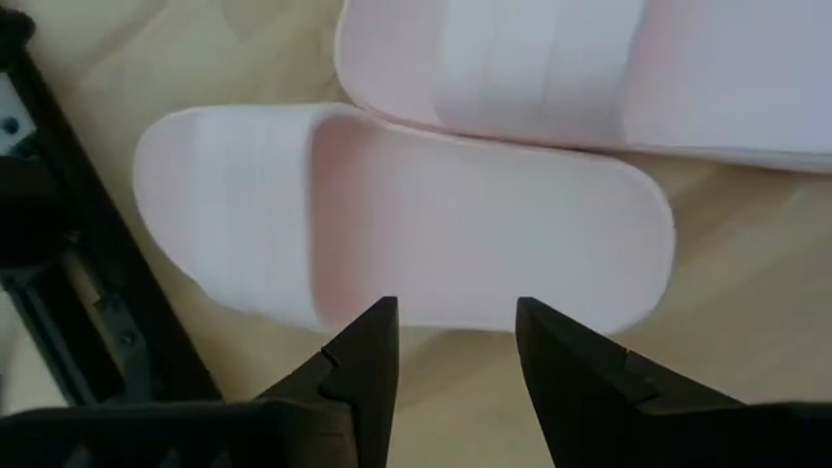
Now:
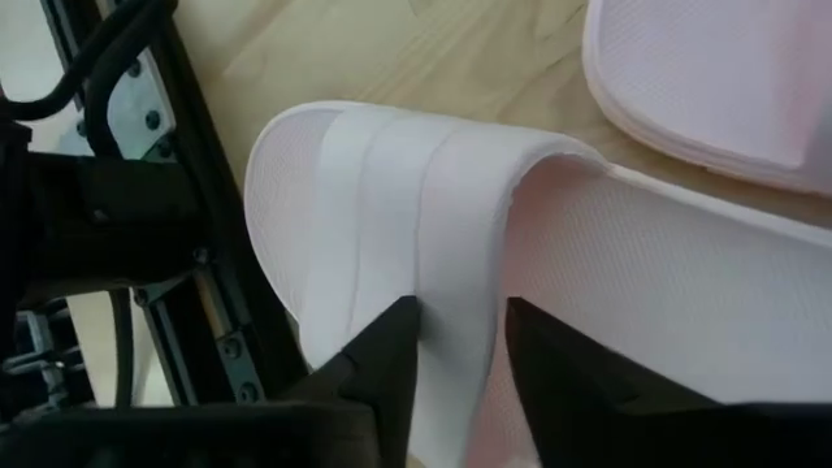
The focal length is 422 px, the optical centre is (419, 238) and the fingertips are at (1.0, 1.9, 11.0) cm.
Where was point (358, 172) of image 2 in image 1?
[218, 152]
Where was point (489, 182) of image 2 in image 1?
[297, 137]
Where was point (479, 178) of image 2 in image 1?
[291, 136]
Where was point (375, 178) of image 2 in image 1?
[229, 154]
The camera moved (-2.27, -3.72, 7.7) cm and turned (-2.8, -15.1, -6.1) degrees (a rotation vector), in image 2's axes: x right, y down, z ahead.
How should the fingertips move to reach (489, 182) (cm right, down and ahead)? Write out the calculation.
Match in image 1: (297, 137)
Lens distortion: small
Corrected for the turn = (297, 137) rotated by (2.8, 15.1, 6.1) degrees = (423, 113)
Disparity in y = 113 - 182 = -69 px
Pixels from centre = 113 - 238 = -125 px
Depth = (focal length * move down - pixels from centre * move ahead) / disparity = (422 * (-3.72) - (-125) * 7.7) / (-69) = (-1569.84 - (-962.5)) / (-69) = -607.34 / (-69) = 8.8 cm
Right of the camera = (x - centre x) * depth / focal length = (489 - 419) * 8.8 / 422 = 1.5 cm
Down from the camera = (y - centre y) * depth / focal length = (182 - 238) * 8.8 / 422 = -1.2 cm
From the fingertips = (right, down, depth) - fingertips = (1.5, -1.2, 8.8) - (1.0, 1.9, 11.0) = (0.5, -3.1, -2.2) cm
Between the fingers? no
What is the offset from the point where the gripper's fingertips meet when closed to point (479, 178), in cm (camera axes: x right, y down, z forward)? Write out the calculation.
Match in image 1: (291, 136)
Lens distortion: small
Corrected for the turn = (291, 136) rotated by (2.8, 15.1, 6.1) degrees = (417, 111)
Disparity in y = 111 - 178 = -67 px
Pixels from centre = 111 - 238 = -127 px
Depth = (focal length * move down - pixels from centre * move ahead) / disparity = (422 * (-3.72) - (-127) * 7.7) / (-67) = (-1569.84 - (-977.9)) / (-67) = -591.94 / (-67) = 8.8 cm
Right of the camera = (x - centre x) * depth / focal length = (479 - 419) * 8.8 / 422 = 1.3 cm
Down from the camera = (y - centre y) * depth / focal length = (178 - 238) * 8.8 / 422 = -1.3 cm
From the fingertips = (right, down, depth) - fingertips = (1.3, -1.3, 8.8) - (1.0, 1.9, 11.0) = (0.3, -3.2, -2.2) cm
Between the fingers? no
